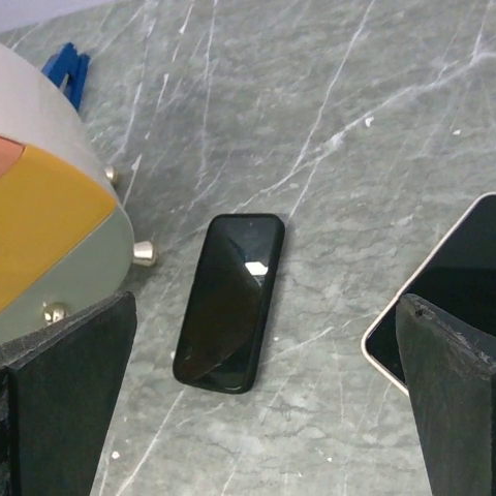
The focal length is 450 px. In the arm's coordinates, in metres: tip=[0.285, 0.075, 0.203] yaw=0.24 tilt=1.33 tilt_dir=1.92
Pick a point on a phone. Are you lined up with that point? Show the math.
Phone: at (215, 364)
Where the gripper would land, going straight down: (386, 378)
Offset right in the picture ≈ -0.133 m
Offset up in the picture ≈ 0.018 m
Picture right, in the arm's axes = (cos(yaw), sin(yaw)) = (cos(0.24), sin(0.24)) = (0.971, 0.238)
Picture up, in the arm's axes = (-sin(yaw), cos(yaw)) = (-0.238, 0.971)
Move = offset right × picture right + offset up × picture up = -0.133 × (0.971, 0.238) + 0.018 × (-0.238, 0.971) = (-0.133, -0.014) m
Target = tip + move = (0.285, 0.075) + (-0.133, -0.014) = (0.152, 0.061) m
Distance to move = √((-0.133)² + (-0.014)²) = 0.134 m
Lined up (within 0.02 m)? 0.134 ≥ 0.02, so no
